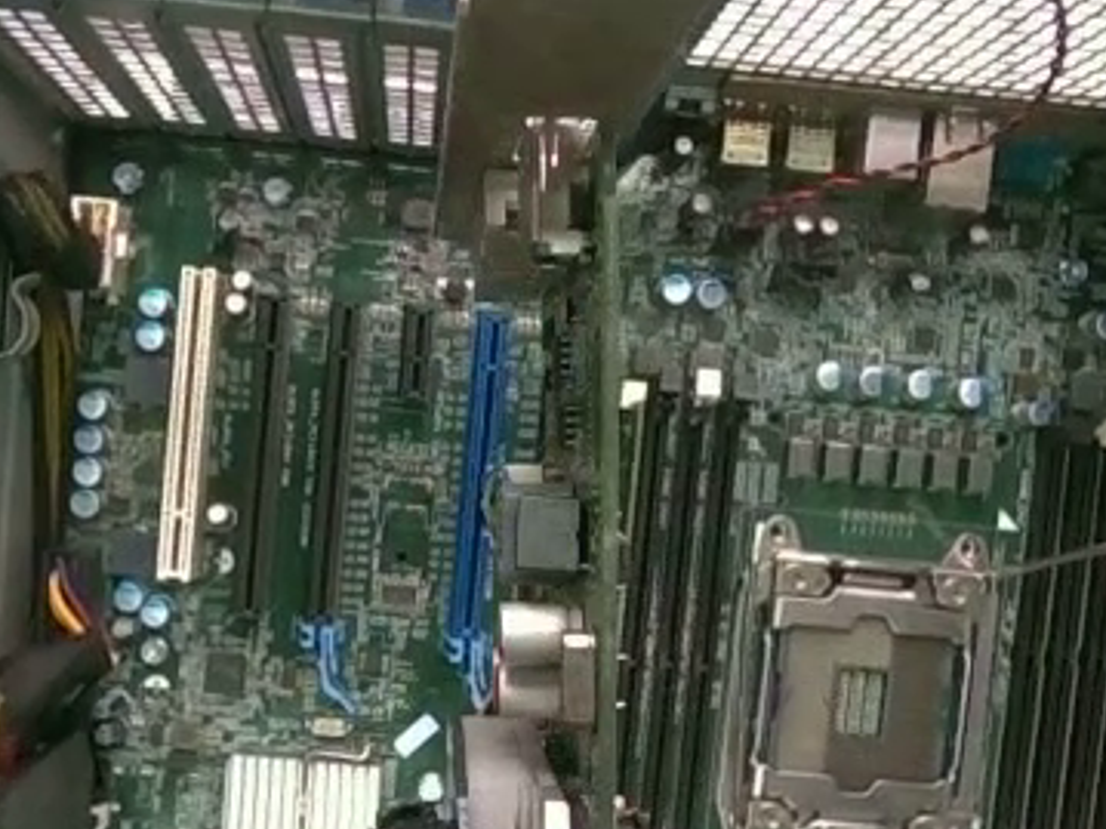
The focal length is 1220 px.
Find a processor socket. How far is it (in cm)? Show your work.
Pixel: (857, 685)
Endpoints: (728, 689), (987, 706)
Size in the image = √((987 - 728)² + (706 - 689)²) = 260 px
Actual size ≈ 7.6 cm
Distance = focal length · actual size / size in the image = 1220 · 7.6 / 260 = 35.7 cm
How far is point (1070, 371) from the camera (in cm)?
34.8
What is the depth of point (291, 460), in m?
0.342
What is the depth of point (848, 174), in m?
0.331
